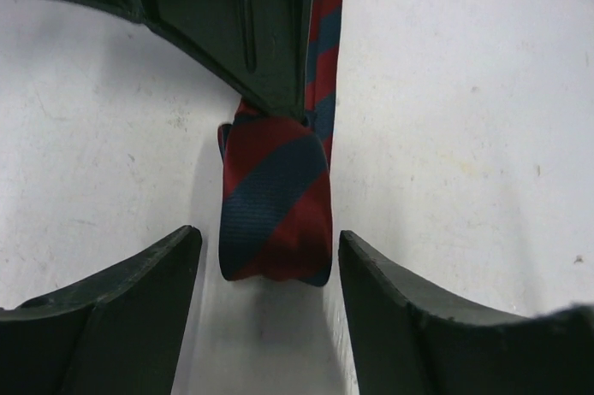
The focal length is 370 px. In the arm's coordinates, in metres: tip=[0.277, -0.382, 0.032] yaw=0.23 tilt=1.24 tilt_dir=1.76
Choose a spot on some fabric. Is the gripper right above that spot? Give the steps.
Fabric: at (275, 238)
Going straight down, the gripper lands at: (266, 236)
Gap right in the image ≈ 0.002 m
Gap up in the image ≈ -0.006 m
Image right, in the arm's axes = (cos(yaw), sin(yaw)) = (cos(0.23), sin(0.23)) = (0.974, 0.228)
Image up, in the arm's axes = (-sin(yaw), cos(yaw)) = (-0.228, 0.974)
Move = gap right × image right + gap up × image up = 0.002 × (0.974, 0.228) + (-0.006) × (-0.228, 0.974) = (0.003, -0.005) m
New position = tip + move = (0.277, -0.382) + (0.003, -0.005) = (0.280, -0.387) m
Length of the move = √(0.003² + (-0.005)²) = 0.006 m
Lined up (within 0.02 m)? 0.006 < 0.02, so yes
